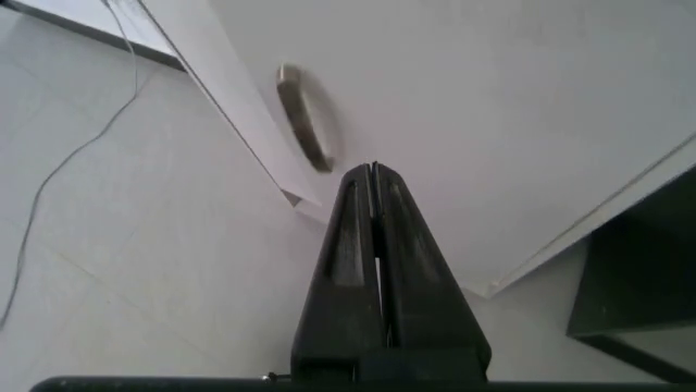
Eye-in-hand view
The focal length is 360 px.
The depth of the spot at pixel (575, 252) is 82.6 centimetres.
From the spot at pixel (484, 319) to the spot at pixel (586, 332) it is 19.3 centimetres.
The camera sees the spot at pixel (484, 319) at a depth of 79.7 centimetres.
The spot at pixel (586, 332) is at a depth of 68.0 centimetres.
